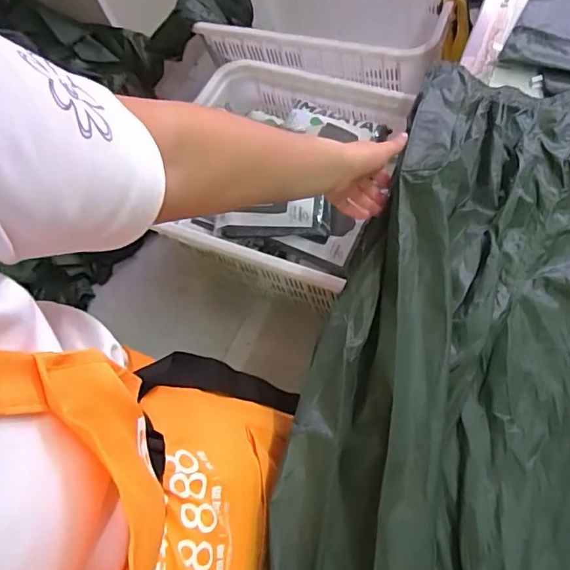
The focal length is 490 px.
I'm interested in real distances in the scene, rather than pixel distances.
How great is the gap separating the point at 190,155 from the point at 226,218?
2.742ft

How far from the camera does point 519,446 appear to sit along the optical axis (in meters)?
0.42

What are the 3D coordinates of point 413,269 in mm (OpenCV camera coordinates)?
(130, -14, 476)

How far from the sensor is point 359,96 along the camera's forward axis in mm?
1303

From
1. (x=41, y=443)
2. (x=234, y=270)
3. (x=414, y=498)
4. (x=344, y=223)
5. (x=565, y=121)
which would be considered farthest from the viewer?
(x=234, y=270)

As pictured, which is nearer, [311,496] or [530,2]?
[311,496]

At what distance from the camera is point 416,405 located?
16.71 inches

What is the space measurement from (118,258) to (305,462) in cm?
139.8

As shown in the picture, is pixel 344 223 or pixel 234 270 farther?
pixel 234 270

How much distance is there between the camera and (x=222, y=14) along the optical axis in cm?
164.4

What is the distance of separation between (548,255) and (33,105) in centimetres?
47.1

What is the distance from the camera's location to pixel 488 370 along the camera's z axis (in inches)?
17.99

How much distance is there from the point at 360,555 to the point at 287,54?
142.5 cm

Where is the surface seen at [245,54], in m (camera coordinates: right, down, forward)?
(-0.105, -0.690, 1.544)

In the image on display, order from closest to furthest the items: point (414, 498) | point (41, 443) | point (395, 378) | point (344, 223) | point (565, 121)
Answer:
1. point (41, 443)
2. point (414, 498)
3. point (395, 378)
4. point (565, 121)
5. point (344, 223)

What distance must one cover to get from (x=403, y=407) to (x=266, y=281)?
0.90 meters

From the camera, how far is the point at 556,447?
1.355 feet

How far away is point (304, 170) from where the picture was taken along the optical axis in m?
0.44

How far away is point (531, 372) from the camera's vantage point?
1.487 feet

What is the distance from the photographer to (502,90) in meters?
0.62

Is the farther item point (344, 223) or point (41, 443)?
point (344, 223)

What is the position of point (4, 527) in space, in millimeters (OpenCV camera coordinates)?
(-92, 81, 177)

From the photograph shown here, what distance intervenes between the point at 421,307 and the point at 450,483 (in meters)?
0.16
